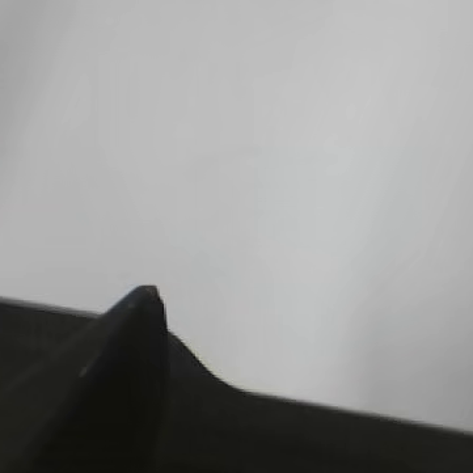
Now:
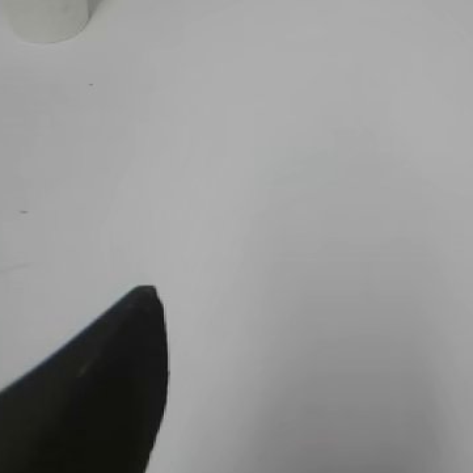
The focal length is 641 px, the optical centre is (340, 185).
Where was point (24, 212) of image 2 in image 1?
[248, 103]
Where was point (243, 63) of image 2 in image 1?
out of view
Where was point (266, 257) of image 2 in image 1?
[467, 168]
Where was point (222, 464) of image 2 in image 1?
[413, 356]
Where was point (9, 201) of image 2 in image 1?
[236, 90]
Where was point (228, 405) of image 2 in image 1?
[422, 305]
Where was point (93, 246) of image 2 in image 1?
[307, 141]
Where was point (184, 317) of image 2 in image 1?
[385, 217]
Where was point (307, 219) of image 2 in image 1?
out of view
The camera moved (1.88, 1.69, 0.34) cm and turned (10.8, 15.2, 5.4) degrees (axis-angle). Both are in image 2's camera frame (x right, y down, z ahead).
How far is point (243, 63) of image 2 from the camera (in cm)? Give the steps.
Match in image 1: out of view, so can't triangulate
Depth ≈ 46.0 cm
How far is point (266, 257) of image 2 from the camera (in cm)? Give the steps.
Match in image 1: (467, 168)
Lens distortion: small
Without the rotation = (467, 168) rotated by (-10.8, -15.2, -5.4) degrees = (299, 286)
Parallax in x = 299 - 266 = 33 px
Pixels from centre = 299 - 340 = -41 px
Depth = (focal length × move right - pixels from centre × move ahead) / parallax = (641 × 1.88 - (-41) × 0.34) / 33 = (1205.08 - (-13.94)) / 33 = 1219.02 / 33 = 36.9 cm
